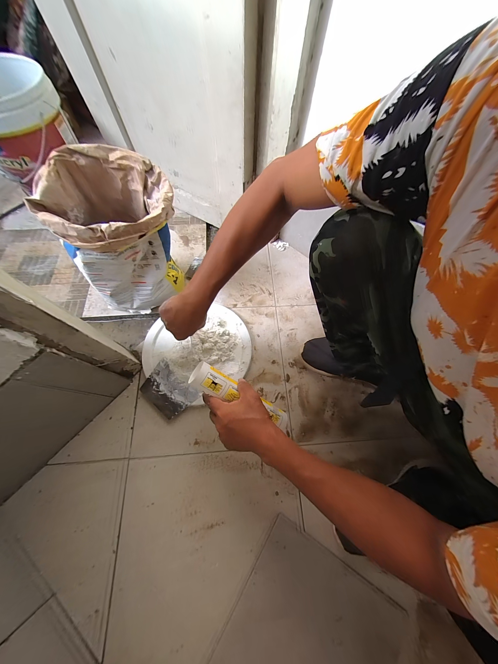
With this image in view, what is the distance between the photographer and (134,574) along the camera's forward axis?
0.45 metres

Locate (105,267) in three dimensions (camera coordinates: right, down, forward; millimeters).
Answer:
(-334, -149, 497)

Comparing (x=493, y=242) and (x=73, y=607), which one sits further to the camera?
(x=73, y=607)

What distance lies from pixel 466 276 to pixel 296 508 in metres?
0.56

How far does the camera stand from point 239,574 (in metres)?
0.45

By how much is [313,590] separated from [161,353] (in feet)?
2.07

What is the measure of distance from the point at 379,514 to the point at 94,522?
58.7cm

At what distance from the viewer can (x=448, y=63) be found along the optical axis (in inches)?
6.06

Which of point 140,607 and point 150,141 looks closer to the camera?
point 140,607

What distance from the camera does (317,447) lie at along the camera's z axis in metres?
0.55

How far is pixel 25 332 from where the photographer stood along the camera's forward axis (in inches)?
12.00

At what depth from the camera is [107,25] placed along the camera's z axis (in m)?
0.50

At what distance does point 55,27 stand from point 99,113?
18.3 cm

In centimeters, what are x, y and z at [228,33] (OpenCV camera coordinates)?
(-4.5, -65.0, 46.5)

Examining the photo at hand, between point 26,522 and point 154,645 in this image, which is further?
point 26,522

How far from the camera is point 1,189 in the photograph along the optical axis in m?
0.97

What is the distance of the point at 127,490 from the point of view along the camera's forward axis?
0.50m

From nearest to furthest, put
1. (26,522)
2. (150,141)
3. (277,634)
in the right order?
1. (277,634)
2. (26,522)
3. (150,141)

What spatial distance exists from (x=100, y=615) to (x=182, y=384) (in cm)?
46.3

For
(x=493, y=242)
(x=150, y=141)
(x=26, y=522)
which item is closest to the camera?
(x=493, y=242)

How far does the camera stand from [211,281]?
35.6 centimetres

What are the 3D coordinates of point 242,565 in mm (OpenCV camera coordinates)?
(-14, 498, 455)

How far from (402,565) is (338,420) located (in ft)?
1.13
